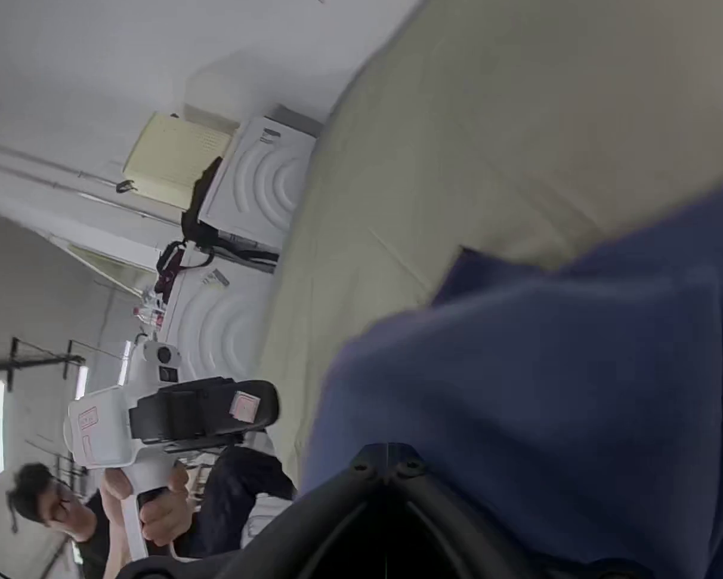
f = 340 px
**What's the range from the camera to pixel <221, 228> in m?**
~1.181 meters.

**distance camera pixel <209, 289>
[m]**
~1.137 meters.

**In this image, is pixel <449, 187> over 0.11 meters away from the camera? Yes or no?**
Yes.

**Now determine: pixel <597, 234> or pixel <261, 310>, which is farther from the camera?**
Pixel <261, 310>.

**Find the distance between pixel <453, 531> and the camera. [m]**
~0.059 meters.

